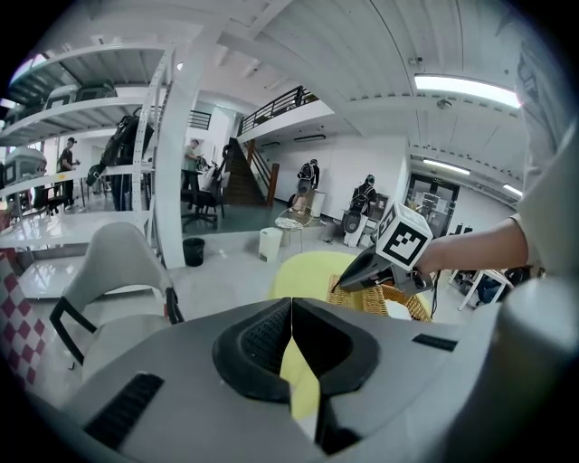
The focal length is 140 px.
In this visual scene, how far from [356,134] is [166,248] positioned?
4.450 metres

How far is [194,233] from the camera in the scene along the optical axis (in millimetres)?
1454

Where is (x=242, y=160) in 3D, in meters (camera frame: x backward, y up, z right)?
(-4.761, 2.697, -1.846)

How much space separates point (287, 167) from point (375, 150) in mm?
3134

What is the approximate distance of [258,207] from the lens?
3.458 metres

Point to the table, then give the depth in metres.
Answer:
[303, 271], 0.503 metres

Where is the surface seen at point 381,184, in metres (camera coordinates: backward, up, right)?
(-2.775, 1.073, 2.136)

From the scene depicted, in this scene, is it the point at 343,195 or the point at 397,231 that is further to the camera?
the point at 343,195

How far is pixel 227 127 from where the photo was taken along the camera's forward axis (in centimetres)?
249.6

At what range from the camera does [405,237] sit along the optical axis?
0.157 metres

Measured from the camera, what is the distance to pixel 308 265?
550mm

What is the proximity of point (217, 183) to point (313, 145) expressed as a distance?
3.544m

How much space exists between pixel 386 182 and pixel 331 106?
2013 mm

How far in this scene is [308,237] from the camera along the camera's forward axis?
278.1cm

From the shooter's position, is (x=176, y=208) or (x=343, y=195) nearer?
(x=176, y=208)

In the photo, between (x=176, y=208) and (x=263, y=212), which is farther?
(x=263, y=212)

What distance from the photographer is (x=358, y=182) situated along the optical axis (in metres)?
3.152

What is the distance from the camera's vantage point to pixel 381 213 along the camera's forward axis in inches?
110.92
